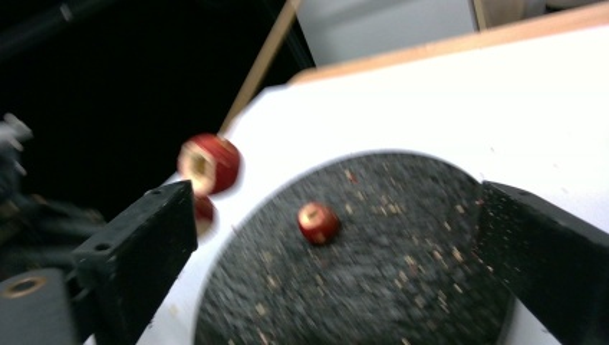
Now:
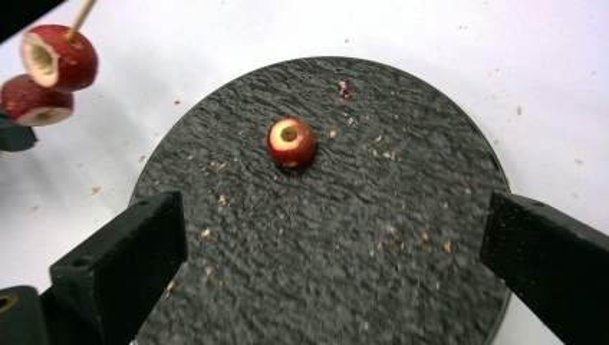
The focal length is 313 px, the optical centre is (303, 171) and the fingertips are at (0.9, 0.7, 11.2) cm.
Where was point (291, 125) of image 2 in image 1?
[312, 207]
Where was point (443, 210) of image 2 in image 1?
[445, 229]
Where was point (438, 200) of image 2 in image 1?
[439, 222]
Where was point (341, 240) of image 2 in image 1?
[370, 282]
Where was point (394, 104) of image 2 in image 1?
[389, 173]
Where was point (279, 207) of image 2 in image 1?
[316, 274]
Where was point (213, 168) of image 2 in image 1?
[262, 259]
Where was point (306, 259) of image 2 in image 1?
[344, 306]
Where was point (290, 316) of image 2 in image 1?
out of view
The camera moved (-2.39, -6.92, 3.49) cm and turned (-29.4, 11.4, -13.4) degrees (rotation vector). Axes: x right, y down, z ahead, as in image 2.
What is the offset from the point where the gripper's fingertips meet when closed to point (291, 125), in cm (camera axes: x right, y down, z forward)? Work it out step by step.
Same point in image 1: (312, 207)
Lens distortion: small
With the camera's turn undone = (312, 207) rotated by (29.4, -11.4, 13.4) degrees = (258, 33)
Shift in y = 33 - 125 = -92 px
Pixels from centre = 33 - 171 = -138 px
Depth = (focal length * move down - pixels from centre * move ahead) / shift = (313 * (-6.92) - (-138) * 3.49) / (-92) = (-2165.96 - (-481.62)) / (-92) = -1684.34 / (-92) = 18.3 cm
Right of the camera = (x - centre x) * depth / focal length = (291 - 303) * 18.3 / 313 = -0.7 cm
Down from the camera = (y - centre y) * depth / focal length = (125 - 171) * 18.3 / 313 = -2.7 cm
From the fingertips = (right, down, depth) - fingertips = (-0.7, -2.7, 18.3) - (0.9, 0.7, 11.2) = (-1.6, -3.4, 7.1) cm
Between the fingers? no
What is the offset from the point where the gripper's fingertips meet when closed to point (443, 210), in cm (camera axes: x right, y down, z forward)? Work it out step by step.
Same point in image 1: (445, 229)
Lens distortion: small
With the camera's turn undone = (445, 229) rotated by (29.4, -11.4, 13.4) degrees = (379, 90)
Shift in y = 90 - 210 = -120 px
Pixels from centre = 90 - 171 = -81 px
Depth = (focal length * move down - pixels from centre * move ahead) / shift = (313 * (-6.92) - (-81) * 3.49) / (-120) = (-2165.96 - (-282.69)) / (-120) = -1883.27 / (-120) = 15.7 cm
Right of the camera = (x - centre x) * depth / focal length = (443 - 303) * 15.7 / 313 = 7.0 cm
Down from the camera = (y - centre y) * depth / focal length = (210 - 171) * 15.7 / 313 = 2.0 cm
From the fingertips = (right, down, depth) - fingertips = (7.0, 2.0, 15.7) - (0.9, 0.7, 11.2) = (6.1, 1.3, 4.5) cm
Between the fingers? no
